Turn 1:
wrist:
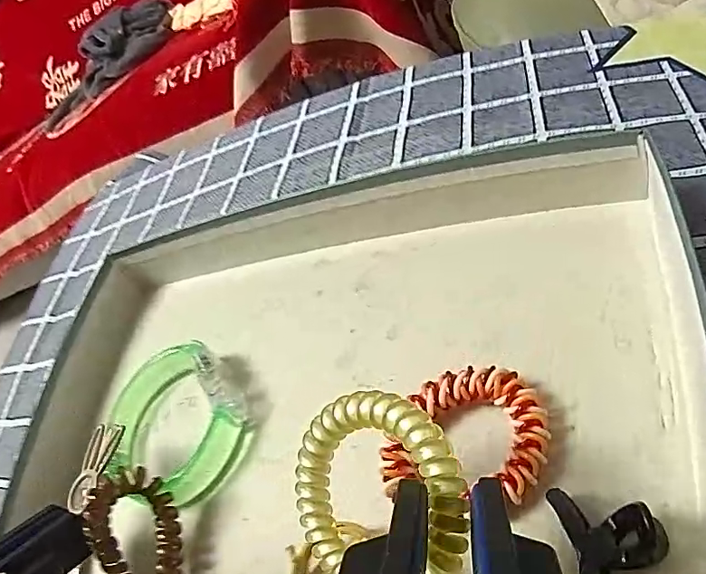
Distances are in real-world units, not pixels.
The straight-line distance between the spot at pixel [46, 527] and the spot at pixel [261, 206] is 171 mm.
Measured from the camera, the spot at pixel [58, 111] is 1334 mm away.
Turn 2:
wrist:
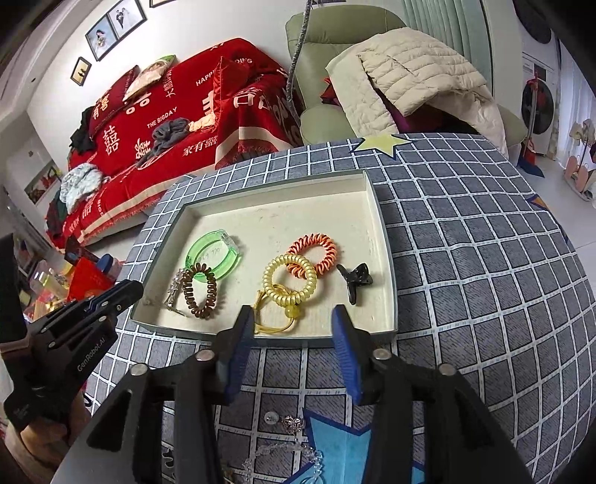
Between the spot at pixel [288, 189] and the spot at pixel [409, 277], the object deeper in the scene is the spot at pixel [288, 189].
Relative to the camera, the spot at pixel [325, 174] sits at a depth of 287 mm.
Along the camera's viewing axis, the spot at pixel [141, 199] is 1130 mm out.
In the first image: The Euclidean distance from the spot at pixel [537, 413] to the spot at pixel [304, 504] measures 74 mm.
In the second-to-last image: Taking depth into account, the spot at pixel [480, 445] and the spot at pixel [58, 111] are 1549 mm apart.
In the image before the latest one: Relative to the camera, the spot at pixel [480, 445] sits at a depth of 170 mm.
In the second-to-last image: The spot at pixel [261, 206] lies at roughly 265 mm from the camera.
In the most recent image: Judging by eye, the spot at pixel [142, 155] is 1399 mm from the camera.
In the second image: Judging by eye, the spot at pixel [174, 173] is 1017 mm from the camera.
